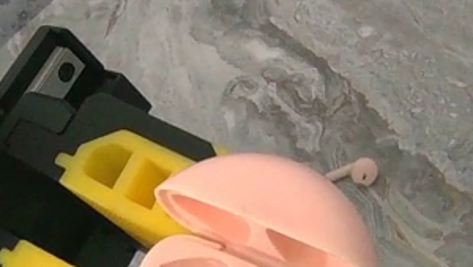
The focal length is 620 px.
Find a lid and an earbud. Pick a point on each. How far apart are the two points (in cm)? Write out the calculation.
Lid: pixel (273, 212), depth ≈ 11.3 cm
Earbud: pixel (364, 169), depth ≈ 36.9 cm
Difference across the image ≈ 8.4 cm
Depth difference = 36.9 - 11.3 = 25.6 cm
Total distance = √(difference across the image² + depth difference²) = √(8.4² + 25.6²) = 26.9 cm
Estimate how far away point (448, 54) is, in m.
0.395
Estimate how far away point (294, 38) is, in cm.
47.0
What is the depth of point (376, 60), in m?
0.420
